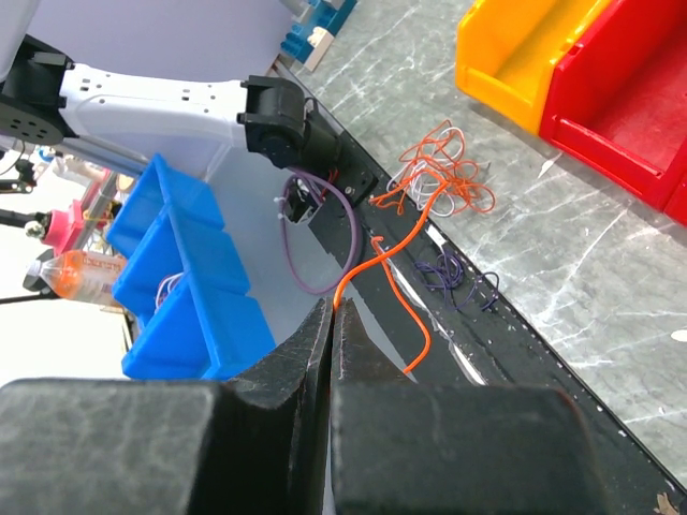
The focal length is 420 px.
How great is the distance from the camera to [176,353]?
2.037 feet

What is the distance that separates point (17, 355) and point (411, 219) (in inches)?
97.65

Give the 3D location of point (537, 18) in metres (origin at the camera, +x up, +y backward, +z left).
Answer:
(0.245, -0.432, -0.192)

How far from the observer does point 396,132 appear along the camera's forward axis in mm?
532

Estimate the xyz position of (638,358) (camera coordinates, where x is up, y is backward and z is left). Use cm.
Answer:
(-7.7, -31.2, -21.4)

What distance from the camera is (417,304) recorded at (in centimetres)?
44.3

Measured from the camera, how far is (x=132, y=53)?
656 mm

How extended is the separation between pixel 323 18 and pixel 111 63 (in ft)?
1.120

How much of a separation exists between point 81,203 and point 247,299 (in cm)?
97.6

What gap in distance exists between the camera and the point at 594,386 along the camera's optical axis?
326 millimetres

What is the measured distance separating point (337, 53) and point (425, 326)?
463mm

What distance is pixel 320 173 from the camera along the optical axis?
22.53 inches

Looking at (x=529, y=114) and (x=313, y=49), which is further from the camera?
(x=313, y=49)

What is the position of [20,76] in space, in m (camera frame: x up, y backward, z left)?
(0.182, -0.425, 0.337)

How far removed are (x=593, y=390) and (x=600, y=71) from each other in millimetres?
256

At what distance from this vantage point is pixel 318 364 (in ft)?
0.289

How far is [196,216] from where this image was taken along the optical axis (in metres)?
0.678

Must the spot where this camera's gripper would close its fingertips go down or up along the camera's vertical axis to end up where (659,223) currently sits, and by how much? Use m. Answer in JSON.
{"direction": "up", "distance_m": 0.043}

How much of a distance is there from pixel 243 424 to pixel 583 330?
362 mm

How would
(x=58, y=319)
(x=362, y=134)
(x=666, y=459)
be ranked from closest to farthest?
(x=666, y=459) → (x=362, y=134) → (x=58, y=319)

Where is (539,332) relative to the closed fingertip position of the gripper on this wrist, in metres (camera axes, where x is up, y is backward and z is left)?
(-0.048, -0.213, -0.167)

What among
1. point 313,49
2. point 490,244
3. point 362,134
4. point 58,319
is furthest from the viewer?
point 58,319

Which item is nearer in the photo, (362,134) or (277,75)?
(362,134)

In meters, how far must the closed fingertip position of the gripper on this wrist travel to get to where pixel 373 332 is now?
0.332

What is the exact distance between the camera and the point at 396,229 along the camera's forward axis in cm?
49.0

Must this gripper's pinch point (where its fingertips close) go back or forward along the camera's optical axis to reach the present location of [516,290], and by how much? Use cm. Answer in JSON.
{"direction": "forward", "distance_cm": 23.4}
